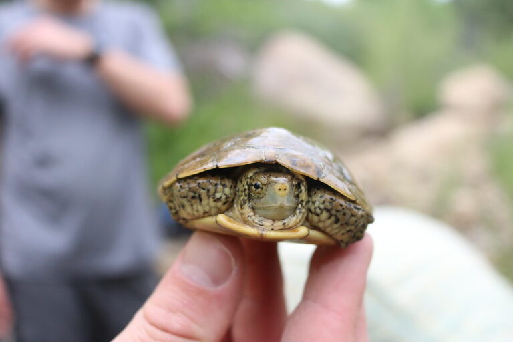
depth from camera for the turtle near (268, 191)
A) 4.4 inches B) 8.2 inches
B) 8.2 inches
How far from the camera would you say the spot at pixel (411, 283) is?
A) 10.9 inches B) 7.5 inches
A) 10.9 inches
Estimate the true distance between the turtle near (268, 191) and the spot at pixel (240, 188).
0.5 inches.
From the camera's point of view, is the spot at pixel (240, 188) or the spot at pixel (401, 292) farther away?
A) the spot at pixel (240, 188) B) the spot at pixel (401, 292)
B) the spot at pixel (401, 292)
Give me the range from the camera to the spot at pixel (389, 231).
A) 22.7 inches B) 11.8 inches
B) 11.8 inches
